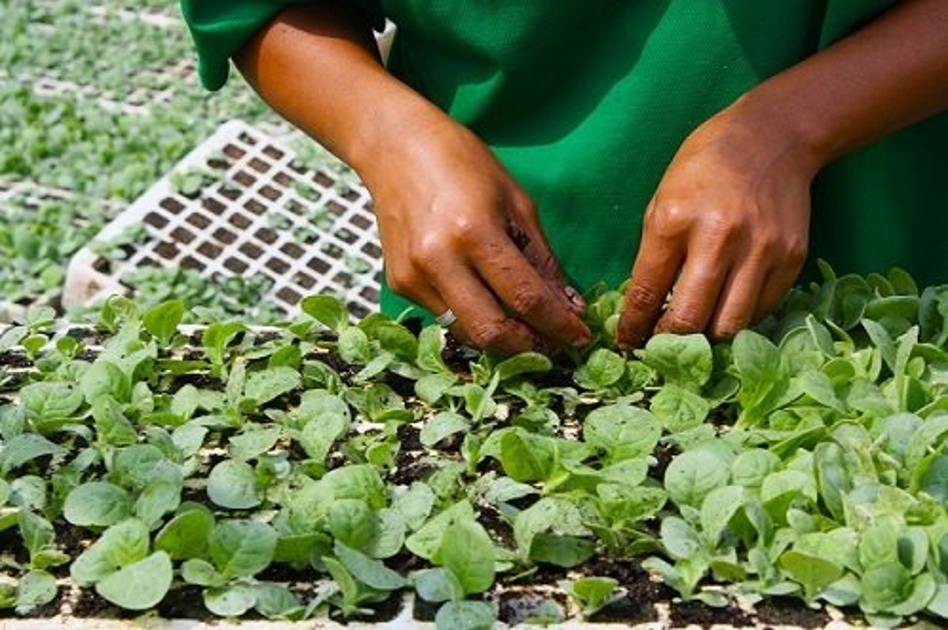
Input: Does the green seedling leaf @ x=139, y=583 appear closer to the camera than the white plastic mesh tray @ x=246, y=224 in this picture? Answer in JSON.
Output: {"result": true}
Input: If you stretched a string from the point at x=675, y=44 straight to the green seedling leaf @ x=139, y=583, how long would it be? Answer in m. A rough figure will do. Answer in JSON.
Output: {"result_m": 0.5}
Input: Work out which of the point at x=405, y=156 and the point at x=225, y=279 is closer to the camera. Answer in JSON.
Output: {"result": "point at x=405, y=156"}
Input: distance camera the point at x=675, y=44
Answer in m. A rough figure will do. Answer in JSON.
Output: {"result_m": 1.4}
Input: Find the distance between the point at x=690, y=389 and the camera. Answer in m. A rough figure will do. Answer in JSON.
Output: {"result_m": 1.2}
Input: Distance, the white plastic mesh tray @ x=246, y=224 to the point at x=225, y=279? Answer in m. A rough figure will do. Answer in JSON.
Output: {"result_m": 0.1}
